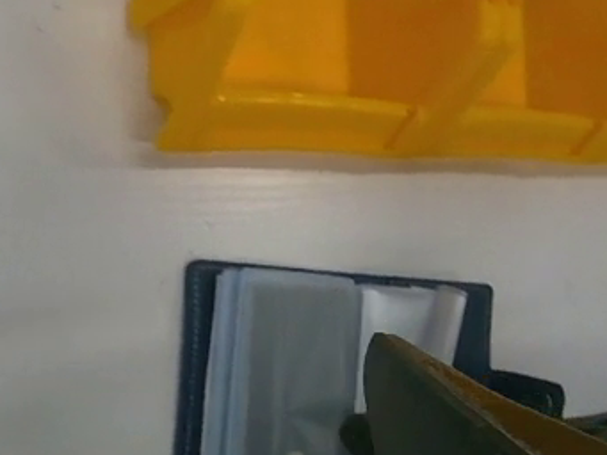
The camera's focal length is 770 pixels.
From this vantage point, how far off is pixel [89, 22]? 11.3 inches
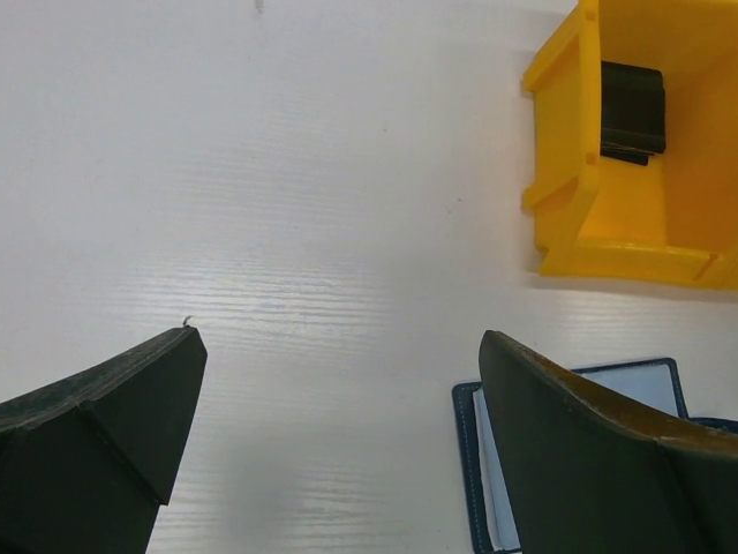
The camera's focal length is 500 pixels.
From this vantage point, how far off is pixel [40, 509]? 2.9 inches
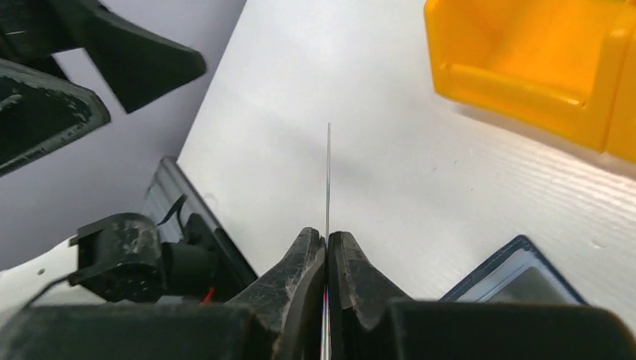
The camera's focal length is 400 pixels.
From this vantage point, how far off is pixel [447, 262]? 11.2 inches
